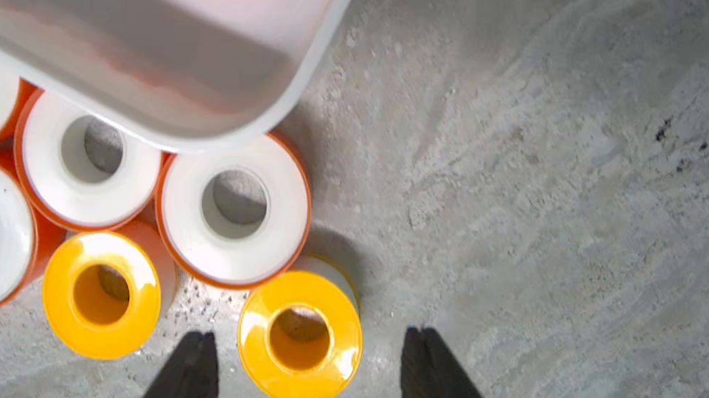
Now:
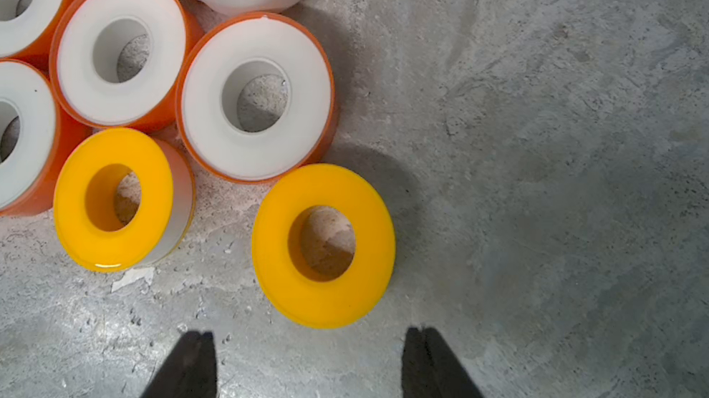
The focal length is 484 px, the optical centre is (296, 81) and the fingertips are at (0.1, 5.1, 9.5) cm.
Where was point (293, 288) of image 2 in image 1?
[274, 374]
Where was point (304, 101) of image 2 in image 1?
[283, 215]
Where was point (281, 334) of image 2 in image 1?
out of view
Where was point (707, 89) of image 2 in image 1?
[631, 194]
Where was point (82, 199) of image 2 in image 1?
[70, 298]
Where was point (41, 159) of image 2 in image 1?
[22, 260]
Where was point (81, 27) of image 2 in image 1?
[43, 123]
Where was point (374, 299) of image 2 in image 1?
[344, 385]
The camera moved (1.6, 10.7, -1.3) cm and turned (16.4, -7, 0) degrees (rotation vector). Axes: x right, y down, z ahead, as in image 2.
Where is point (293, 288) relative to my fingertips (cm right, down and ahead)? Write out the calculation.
Same point in image 1: (274, 374)
Lens distortion: small
Corrected for the turn = (274, 374) rotated by (-16.4, 7, 0) degrees = (336, 612)
Disparity in y = 612 - 288 = 324 px
Pixels from centre = 612 - 81 = 531 px
Depth = (focal length * move down - pixels from centre * move ahead) / disparity = (484 * 10.7 - 531 * (-1.3)) / 324 = (5178.8 - (-690.3)) / 324 = 5869.1 / 324 = 18.1 cm
Right of the camera ≈ -0.1 cm
Down from the camera ≈ 7.3 cm
Offset = (right, down, depth) - fingertips = (-0.1, 7.3, 18.1) - (0.1, 5.1, 9.5) = (-0.2, 2.2, 8.6) cm
Between the fingers? no
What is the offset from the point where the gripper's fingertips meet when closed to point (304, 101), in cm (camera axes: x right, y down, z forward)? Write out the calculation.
Same point in image 1: (283, 215)
Lens distortion: small
Corrected for the turn = (283, 215) rotated by (-16.4, 7, 0) degrees = (345, 383)
Disparity in y = 383 - 101 = 282 px
Pixels from centre = 383 - 81 = 302 px
Depth = (focal length * move down - pixels from centre * move ahead) / disparity = (484 * 10.7 - 302 * (-1.3)) / 282 = (5178.8 - (-392.6)) / 282 = 5571.4 / 282 = 19.8 cm
Right of the camera = (x - centre x) * depth / focal length = (304 - 296) * 19.8 / 484 = 0.3 cm
Down from the camera = (y - centre y) * depth / focal length = (101 - 81) * 19.8 / 484 = 0.8 cm
Offset = (right, down, depth) - fingertips = (0.3, 0.8, 19.8) - (0.1, 5.1, 9.5) = (0.2, -4.3, 10.3) cm
Between the fingers? no
